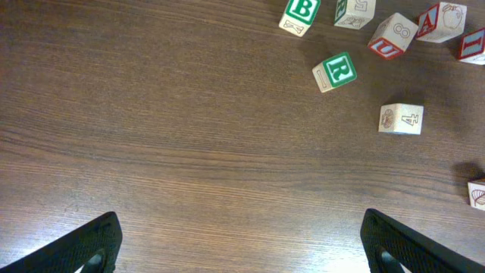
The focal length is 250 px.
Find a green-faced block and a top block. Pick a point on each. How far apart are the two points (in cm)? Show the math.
Green-faced block: at (339, 67), depth ≈ 25.2 cm
Top block: at (442, 21), depth ≈ 25.8 cm
Offset in the image plane ≈ 12.4 cm
Depth offset = 25.8 - 25.2 = 0.6 cm
Total distance = √(offset in the image plane² + depth offset²) = √(12.4² + 0.6²) = 12.4 cm
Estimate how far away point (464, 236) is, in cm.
29.7
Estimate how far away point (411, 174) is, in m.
0.291
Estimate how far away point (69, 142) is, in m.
0.266
